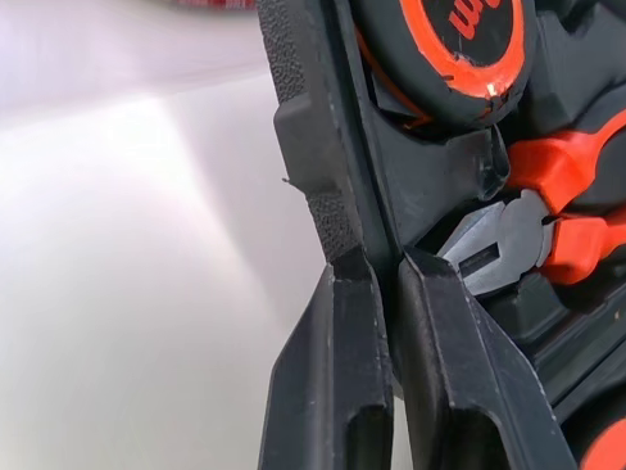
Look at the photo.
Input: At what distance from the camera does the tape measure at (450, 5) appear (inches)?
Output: about 3.9 in
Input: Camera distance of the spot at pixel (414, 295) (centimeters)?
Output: about 7.9 cm
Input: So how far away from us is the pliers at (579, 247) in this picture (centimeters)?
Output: about 12.6 cm
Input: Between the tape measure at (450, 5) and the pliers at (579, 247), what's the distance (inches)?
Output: about 2.7 in
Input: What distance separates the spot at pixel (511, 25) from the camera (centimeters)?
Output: about 10.9 cm
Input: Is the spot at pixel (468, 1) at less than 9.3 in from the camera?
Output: yes
